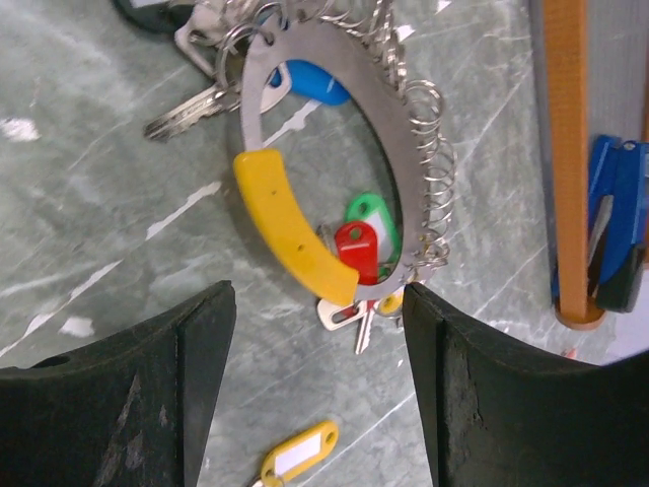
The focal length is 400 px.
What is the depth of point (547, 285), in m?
0.372
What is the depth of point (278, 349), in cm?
17.8
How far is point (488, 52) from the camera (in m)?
0.220
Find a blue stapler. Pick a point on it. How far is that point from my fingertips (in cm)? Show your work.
Where the fingertips would meet: at (323, 285), depth ≈ 14.9 cm
Blue stapler: at (616, 167), depth ≈ 33.0 cm
Ahead = object depth - fingertip depth = 33.0 - 14.9 = 18.1 cm
Right of the fingertips ≈ 24.1 cm
Down from the fingertips ≈ -7.8 cm
Straight-line distance = √(ahead² + right² + down²) = √(18.1² + 24.1² + (-7.8)²) = 31.1 cm
